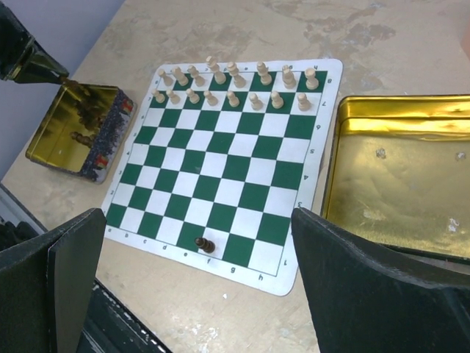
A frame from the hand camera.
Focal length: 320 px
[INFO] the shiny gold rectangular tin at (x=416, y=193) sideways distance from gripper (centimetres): 24.0 to the right
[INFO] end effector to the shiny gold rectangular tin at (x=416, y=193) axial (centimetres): 12.7
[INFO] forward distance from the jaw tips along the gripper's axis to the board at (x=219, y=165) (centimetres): 23.2
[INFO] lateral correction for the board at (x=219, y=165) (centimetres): 2.9 to the right
